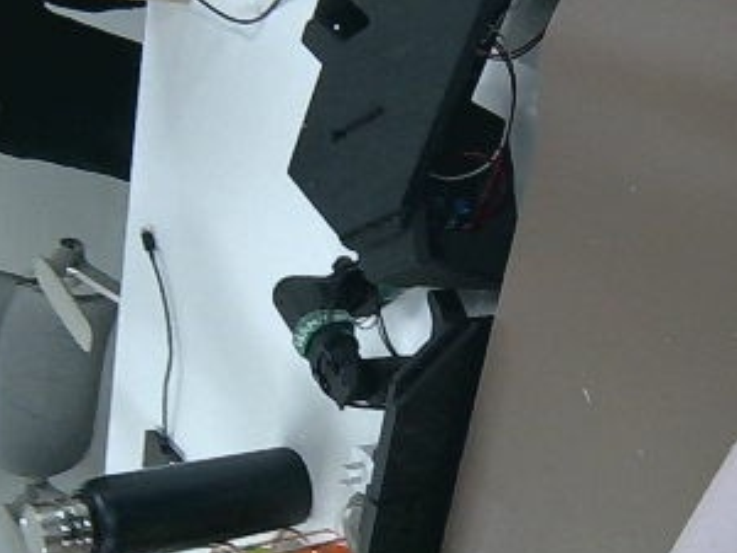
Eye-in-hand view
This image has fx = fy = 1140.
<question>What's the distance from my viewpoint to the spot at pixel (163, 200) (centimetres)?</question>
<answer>118.9 cm</answer>
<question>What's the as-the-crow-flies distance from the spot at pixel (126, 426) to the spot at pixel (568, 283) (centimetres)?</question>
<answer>84.3 cm</answer>
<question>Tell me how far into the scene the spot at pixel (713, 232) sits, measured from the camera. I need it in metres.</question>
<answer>0.488 m</answer>
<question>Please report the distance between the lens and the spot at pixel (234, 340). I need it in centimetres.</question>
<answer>108.0 cm</answer>
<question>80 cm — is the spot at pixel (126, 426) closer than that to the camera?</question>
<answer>no</answer>
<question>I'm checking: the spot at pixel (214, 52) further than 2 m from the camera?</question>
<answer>no</answer>
